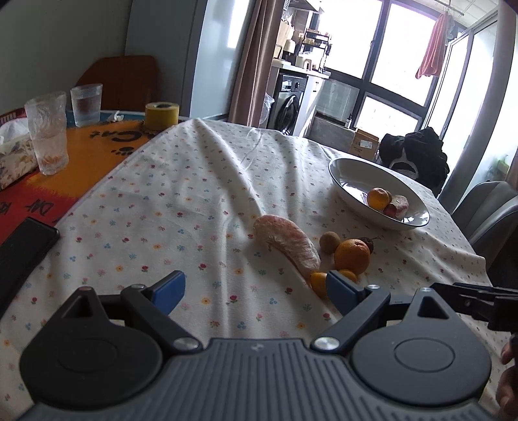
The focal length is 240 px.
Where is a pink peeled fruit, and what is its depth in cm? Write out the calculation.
Location: (275, 230)
Endpoints: (260, 217), (319, 267)
Size in the image = √((319 − 260)² + (267 − 217)²) = 77 px
True size ≈ 8.6 cm
Distance = focal length × true size / size in the image = 240 × 8.6 / 77 = 26.8 cm
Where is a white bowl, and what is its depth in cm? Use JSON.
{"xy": [355, 177], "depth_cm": 44.1}
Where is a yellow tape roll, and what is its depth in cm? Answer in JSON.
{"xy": [161, 114], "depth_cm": 46.3}
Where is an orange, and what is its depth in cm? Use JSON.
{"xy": [353, 253], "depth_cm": 24.2}
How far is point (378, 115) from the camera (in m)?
2.423
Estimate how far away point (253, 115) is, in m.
1.339
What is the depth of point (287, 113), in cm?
186.7
